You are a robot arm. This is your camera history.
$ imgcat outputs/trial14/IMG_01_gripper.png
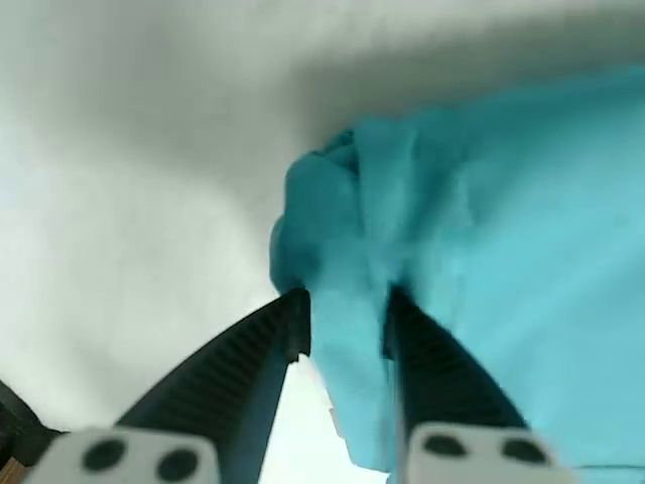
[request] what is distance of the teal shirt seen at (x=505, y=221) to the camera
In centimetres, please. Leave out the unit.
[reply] 12.5
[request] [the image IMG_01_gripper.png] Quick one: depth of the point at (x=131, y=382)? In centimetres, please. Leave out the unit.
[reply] 21.2
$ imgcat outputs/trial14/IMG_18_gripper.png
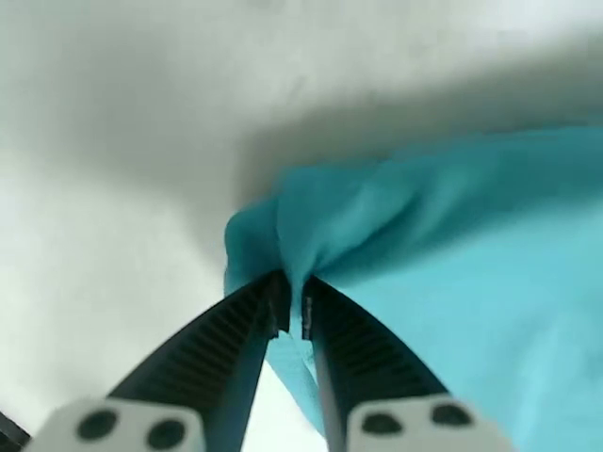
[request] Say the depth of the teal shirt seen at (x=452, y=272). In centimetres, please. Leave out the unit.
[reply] 13.8
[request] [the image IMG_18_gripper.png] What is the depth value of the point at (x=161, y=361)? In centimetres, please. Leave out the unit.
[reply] 9.2
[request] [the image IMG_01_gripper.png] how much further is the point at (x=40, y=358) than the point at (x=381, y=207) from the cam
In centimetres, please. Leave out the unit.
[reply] 8.6
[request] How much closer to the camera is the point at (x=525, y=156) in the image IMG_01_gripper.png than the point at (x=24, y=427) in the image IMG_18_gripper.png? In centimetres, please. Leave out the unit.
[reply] 11.0
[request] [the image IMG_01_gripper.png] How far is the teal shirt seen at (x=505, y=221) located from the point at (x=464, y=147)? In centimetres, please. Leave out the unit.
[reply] 2.4
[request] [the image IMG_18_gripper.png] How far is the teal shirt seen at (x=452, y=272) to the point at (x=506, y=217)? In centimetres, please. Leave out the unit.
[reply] 2.6
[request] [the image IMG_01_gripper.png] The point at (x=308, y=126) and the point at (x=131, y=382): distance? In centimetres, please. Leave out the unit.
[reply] 15.3
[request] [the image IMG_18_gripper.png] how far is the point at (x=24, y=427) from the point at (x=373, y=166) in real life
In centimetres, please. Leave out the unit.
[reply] 23.7
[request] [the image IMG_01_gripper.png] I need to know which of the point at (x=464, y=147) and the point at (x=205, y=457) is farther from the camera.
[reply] point at (x=464, y=147)
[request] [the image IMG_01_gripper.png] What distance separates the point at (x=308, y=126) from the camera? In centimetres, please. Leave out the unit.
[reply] 13.4
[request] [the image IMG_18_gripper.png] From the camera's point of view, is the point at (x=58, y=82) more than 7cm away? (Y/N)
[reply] Y
